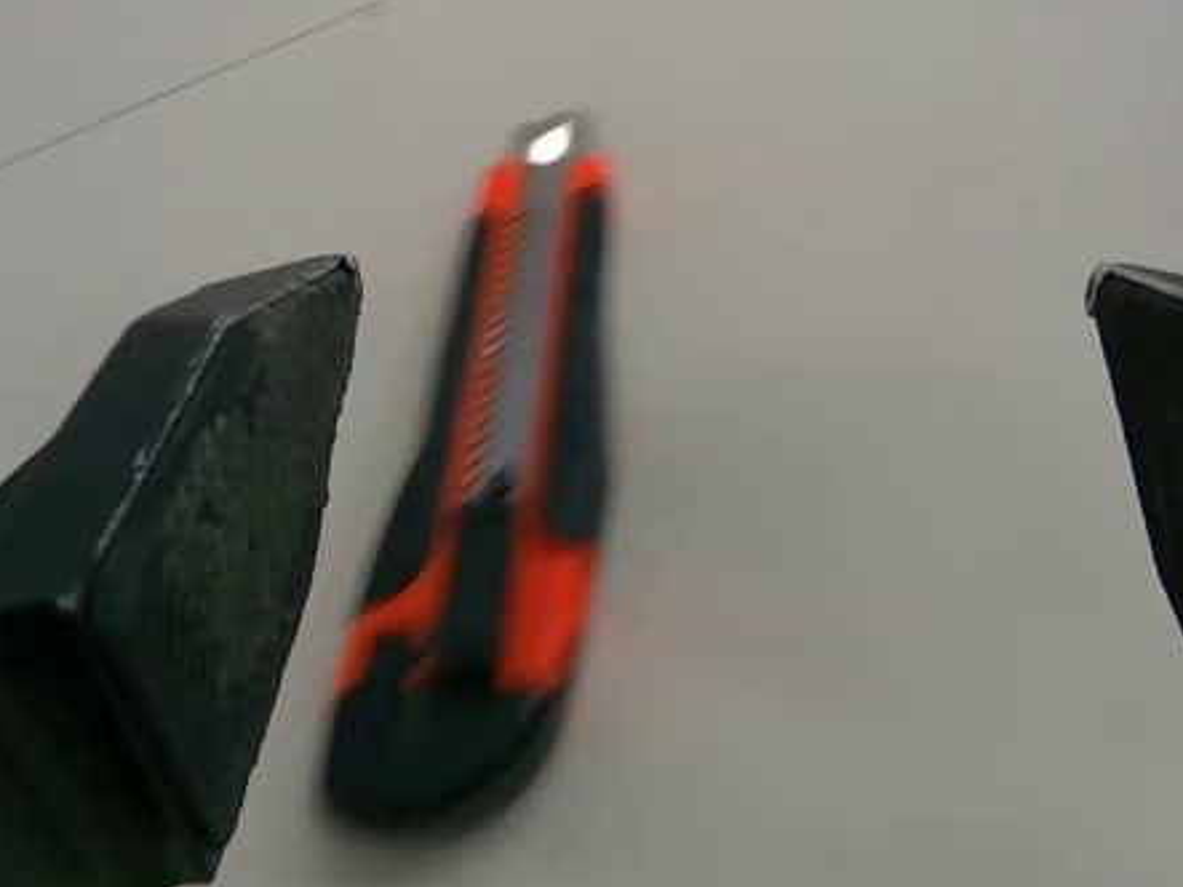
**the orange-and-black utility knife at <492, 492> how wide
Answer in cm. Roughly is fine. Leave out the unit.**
3

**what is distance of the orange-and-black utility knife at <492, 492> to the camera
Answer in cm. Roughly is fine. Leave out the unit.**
18

